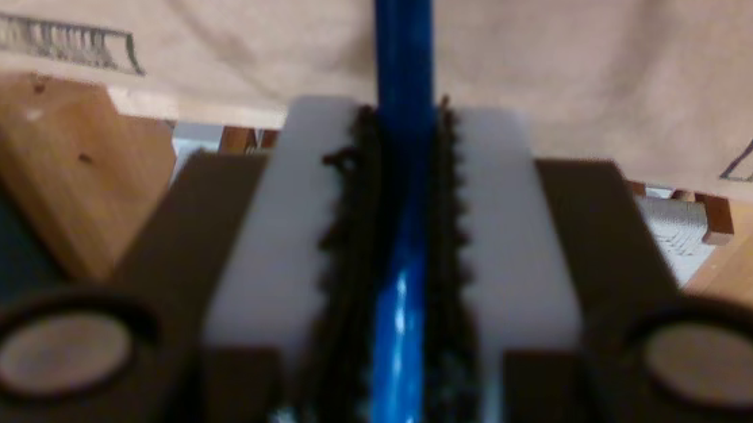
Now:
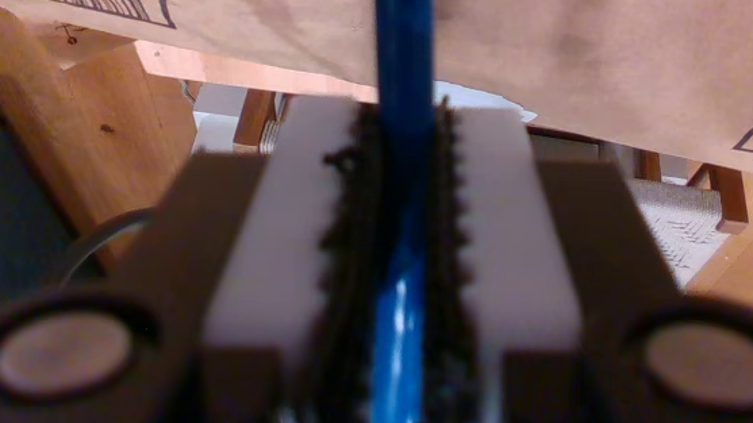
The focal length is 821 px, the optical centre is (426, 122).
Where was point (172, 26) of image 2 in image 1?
[140, 73]
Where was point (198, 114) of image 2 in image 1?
[177, 141]
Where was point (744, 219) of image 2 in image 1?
[730, 231]
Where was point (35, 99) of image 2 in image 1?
[11, 132]
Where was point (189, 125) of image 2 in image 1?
[169, 152]
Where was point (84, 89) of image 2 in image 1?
[60, 120]
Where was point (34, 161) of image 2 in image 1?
[12, 194]
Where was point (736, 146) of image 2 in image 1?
[721, 175]
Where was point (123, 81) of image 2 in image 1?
[100, 111]
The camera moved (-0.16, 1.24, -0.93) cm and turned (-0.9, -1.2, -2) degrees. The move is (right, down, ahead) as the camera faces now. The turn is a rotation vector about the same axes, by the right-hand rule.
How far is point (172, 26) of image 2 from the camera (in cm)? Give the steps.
In image 1: (140, 73)
Lens distortion: small
With the camera's turn undone = (140, 73) rotated by (0.9, 1.2, 2) degrees = (161, 51)
Shift in y = 51 - 26 = 25 px
Pixels from centre = 51 - 122 = -71 px
Depth = (focal length · move down - pixels from centre · move ahead) / shift = (821 · 1.24 - (-71) · (-0.93)) / 25 = (1018.04 - 66.03) / 25 = 952.01 / 25 = 38.1 cm
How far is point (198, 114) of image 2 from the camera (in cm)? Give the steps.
In image 1: (177, 141)
Lens distortion: small
With the camera's turn undone = (177, 141) rotated by (0.9, 1.2, 2) degrees = (195, 120)
Shift in y = 120 - 114 = 6 px, too small to triangulate
Depth by eye ≈ 187.9 cm
